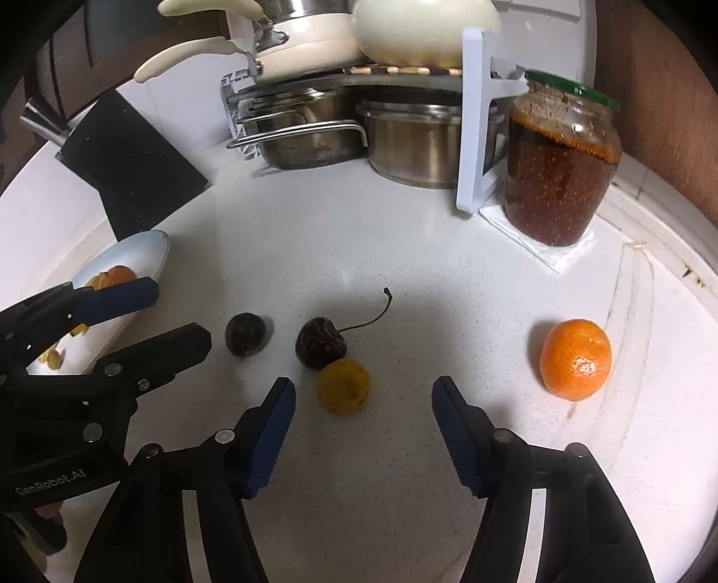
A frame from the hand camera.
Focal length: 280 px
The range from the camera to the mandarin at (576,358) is 10.7 centimetres.
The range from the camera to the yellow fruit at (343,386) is 12.7 centimetres.
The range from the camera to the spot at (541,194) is 17.2 centimetres.
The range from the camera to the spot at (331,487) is 11.4 centimetres.
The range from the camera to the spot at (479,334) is 16.0 centimetres.
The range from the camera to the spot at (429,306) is 17.7 centimetres.
